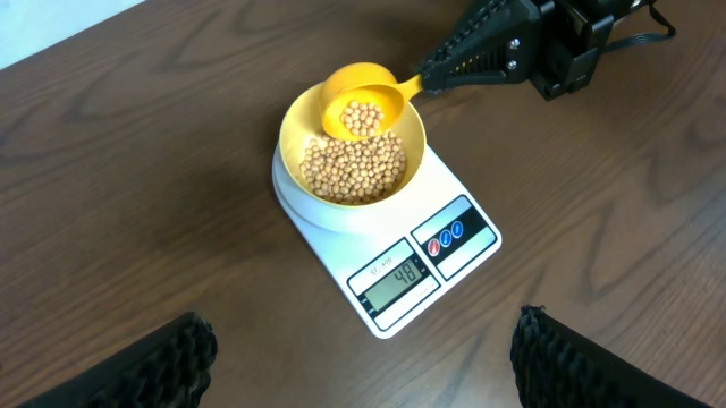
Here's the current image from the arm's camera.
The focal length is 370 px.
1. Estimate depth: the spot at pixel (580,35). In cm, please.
22.2 centimeters.
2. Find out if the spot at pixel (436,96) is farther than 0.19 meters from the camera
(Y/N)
Y.
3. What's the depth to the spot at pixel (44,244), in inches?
13.4 inches.
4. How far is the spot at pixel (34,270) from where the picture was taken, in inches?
13.0 inches.
